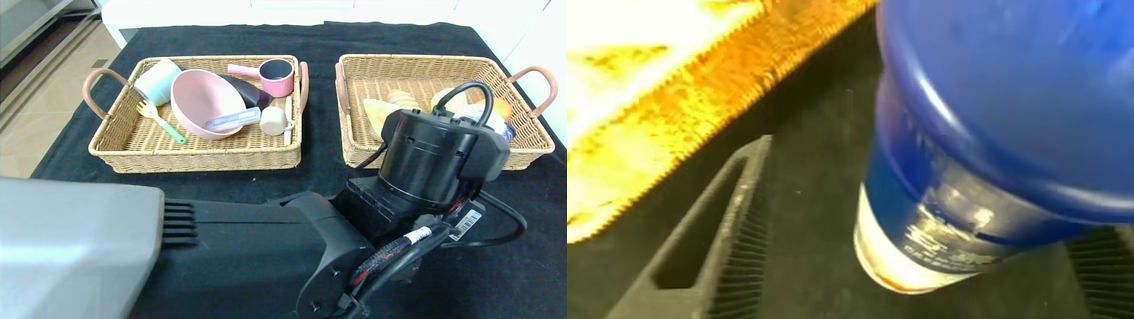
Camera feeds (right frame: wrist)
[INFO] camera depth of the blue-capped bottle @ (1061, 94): 0.055 m
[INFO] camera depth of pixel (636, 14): 0.196 m
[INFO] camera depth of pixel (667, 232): 0.209 m
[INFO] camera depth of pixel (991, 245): 0.083 m
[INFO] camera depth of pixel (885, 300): 0.204 m
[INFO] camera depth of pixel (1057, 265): 0.213 m
